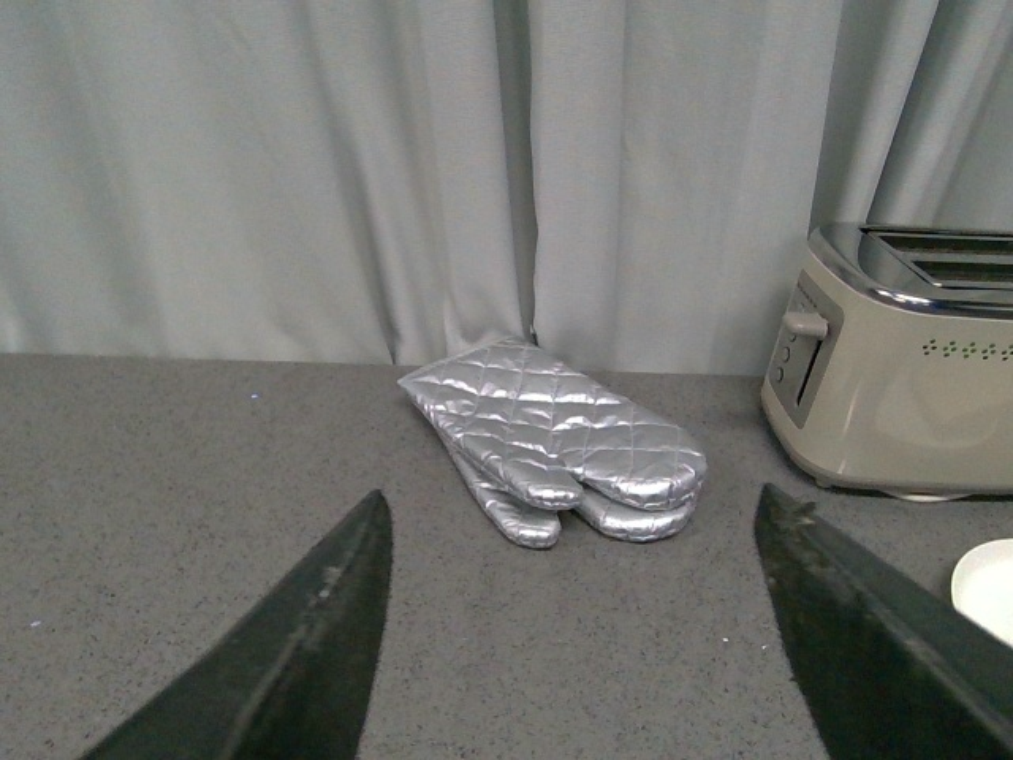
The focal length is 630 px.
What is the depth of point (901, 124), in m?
0.566
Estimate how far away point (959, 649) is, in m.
0.065
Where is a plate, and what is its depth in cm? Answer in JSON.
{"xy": [983, 577], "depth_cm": 44.6}
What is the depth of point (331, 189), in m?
0.582
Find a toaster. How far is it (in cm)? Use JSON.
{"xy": [888, 391], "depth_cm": 46.7}
